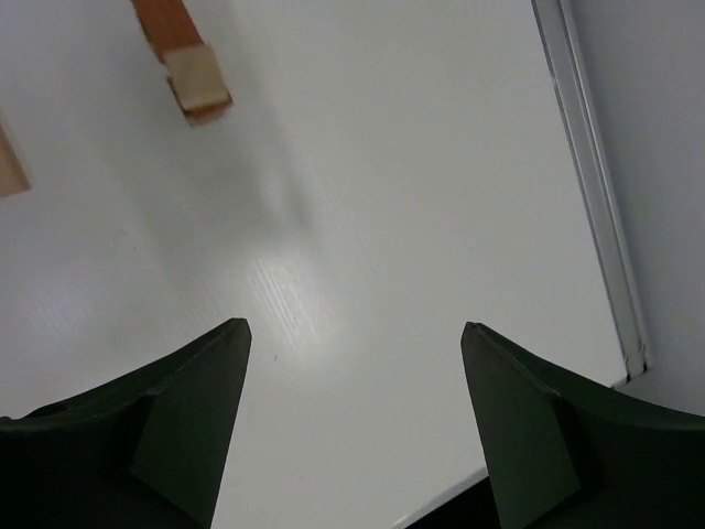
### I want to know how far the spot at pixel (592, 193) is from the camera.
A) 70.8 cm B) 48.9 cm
B

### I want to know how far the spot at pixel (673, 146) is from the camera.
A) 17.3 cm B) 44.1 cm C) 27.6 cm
B

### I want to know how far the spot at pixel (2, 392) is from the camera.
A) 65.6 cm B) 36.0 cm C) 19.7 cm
B

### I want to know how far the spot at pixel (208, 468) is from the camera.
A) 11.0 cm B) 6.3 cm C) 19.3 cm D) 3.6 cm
A

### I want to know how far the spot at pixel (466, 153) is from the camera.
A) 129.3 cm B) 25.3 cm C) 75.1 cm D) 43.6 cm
D

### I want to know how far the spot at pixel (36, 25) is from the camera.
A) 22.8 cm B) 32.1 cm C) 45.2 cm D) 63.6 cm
B

